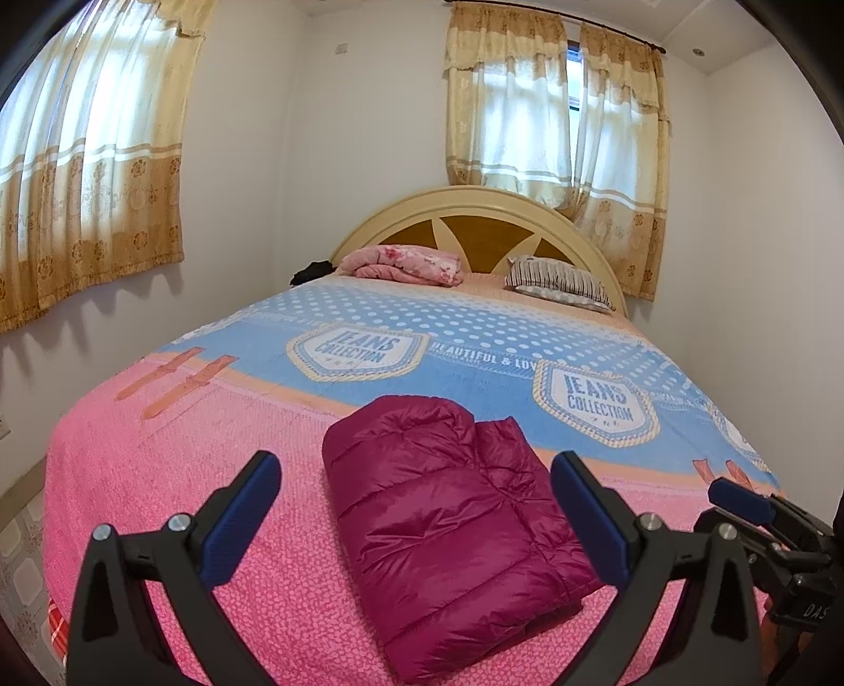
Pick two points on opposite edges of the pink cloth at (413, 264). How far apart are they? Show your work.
Physical span ≈ 54.4 cm
Edges: (346, 256), (460, 270)
Apparent span = sqrt((460 - 346)^2 + (270 - 256)^2) = 115 px
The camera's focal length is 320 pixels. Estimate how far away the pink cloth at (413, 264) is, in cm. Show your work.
Distance from the camera = focal length * physical span / apparent span = 320 * 54.4 / 115 = 151.4 cm
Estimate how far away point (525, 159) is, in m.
1.543
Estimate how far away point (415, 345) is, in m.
0.787
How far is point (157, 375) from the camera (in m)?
0.509
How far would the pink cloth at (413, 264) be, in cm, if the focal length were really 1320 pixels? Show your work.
Distance from the camera = focal length * physical span / apparent span = 1320 * 54.4 / 115 = 624.4 cm
